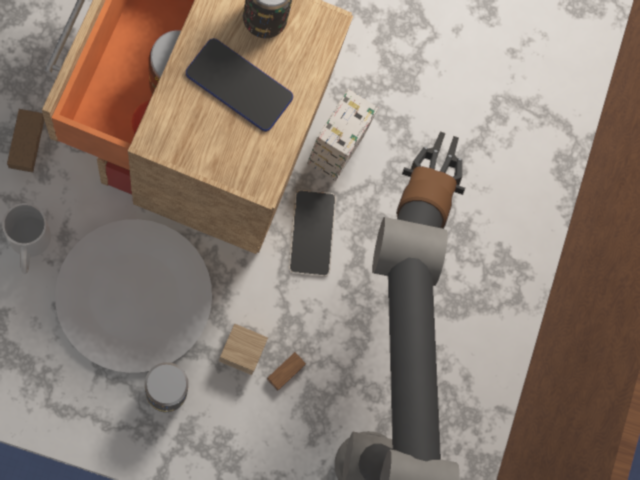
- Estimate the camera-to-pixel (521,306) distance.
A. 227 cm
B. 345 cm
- A.
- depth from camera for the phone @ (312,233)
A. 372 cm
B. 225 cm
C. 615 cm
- B.
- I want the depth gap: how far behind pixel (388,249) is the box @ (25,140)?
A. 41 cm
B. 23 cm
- A.
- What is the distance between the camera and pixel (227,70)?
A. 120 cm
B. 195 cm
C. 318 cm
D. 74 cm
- B.
